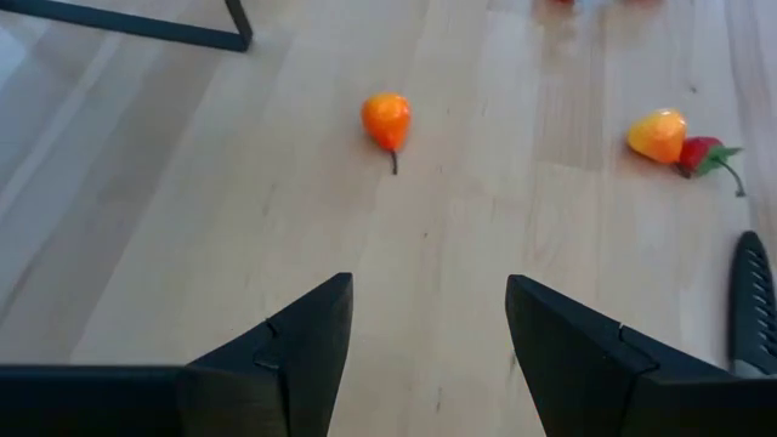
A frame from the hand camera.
How far forward along the approach axis does the thin dark bar located at (179, 32) sit relative to the gripper's fingertips? Report lengths in centimeters. Digits only.
23.5

Teleop check — nudging the hand 10 cm forward, would it still be short of the orange-yellow fruit located at (657, 132)?
Yes.

Can you confirm the orange-yellow fruit located at (657, 132) lies to the right of the end effector?
Yes.

Is the thin dark bar located at (179, 32) left or right of the robot hand?
left

